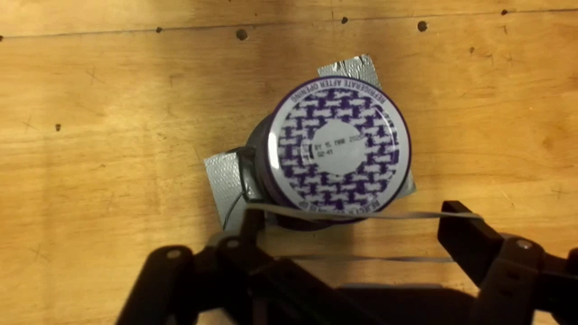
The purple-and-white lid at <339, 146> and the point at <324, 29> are 18.0 centimeters apart.
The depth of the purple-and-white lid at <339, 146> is 14.4 centimeters.
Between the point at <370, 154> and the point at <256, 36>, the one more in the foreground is the point at <370, 154>.
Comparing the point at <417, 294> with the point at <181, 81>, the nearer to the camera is the point at <417, 294>.
